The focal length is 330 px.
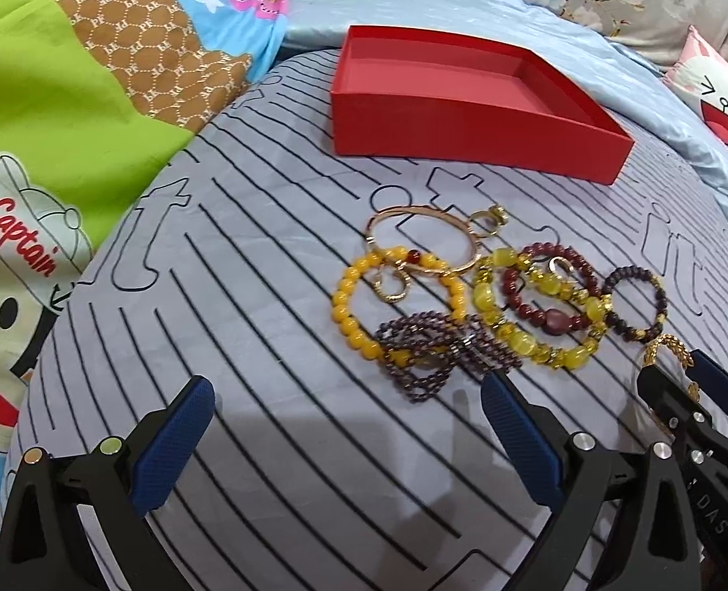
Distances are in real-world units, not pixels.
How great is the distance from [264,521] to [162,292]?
124 mm

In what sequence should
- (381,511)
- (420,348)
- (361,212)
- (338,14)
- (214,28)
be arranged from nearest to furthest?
(381,511) → (420,348) → (361,212) → (214,28) → (338,14)

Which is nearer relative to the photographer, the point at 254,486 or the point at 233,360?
the point at 254,486

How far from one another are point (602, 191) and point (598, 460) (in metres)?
0.239

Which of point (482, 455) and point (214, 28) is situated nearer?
point (482, 455)

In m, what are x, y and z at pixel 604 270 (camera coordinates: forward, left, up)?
(0.167, -0.153, 0.014)

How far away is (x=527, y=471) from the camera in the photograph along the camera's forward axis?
0.250ft

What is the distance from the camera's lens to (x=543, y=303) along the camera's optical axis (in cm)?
15.5

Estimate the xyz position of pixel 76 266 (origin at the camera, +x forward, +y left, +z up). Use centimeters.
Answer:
(18.4, 22.7, 2.0)

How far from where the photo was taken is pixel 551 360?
13.5 cm

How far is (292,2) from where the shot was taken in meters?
0.440

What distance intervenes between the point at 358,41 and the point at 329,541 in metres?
0.454

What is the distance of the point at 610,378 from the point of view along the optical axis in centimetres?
13.2

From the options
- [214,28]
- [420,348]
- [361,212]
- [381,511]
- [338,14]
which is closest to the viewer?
[381,511]

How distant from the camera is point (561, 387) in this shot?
132 mm

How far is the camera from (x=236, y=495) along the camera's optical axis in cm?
10.5

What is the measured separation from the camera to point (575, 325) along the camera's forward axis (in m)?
0.143

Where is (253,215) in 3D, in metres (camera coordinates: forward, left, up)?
(0.180, 0.064, 0.047)

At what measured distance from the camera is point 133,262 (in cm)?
16.0

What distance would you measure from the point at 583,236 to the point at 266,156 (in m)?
0.227

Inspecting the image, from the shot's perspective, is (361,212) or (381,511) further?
(361,212)

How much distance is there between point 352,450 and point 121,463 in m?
0.085

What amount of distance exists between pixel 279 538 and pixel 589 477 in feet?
0.351
